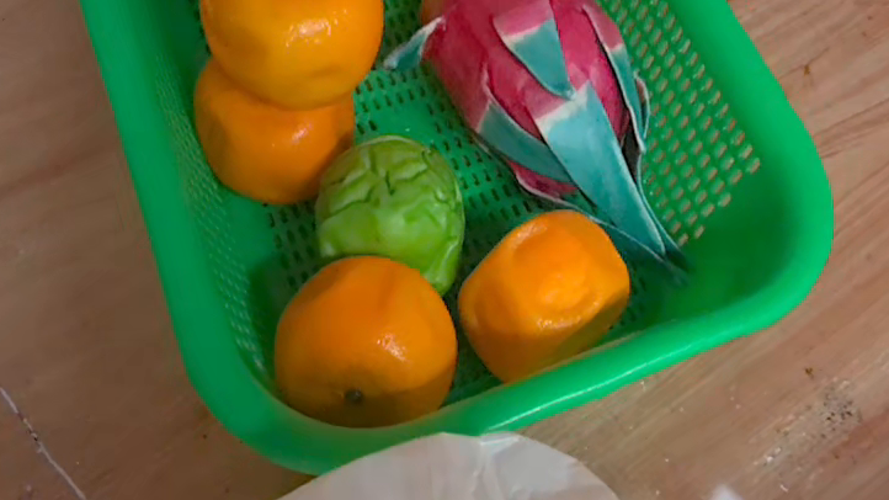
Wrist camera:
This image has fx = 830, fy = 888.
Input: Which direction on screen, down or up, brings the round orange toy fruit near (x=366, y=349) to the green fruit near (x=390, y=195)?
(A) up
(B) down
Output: A
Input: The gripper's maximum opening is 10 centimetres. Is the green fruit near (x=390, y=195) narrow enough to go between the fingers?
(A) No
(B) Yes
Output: B
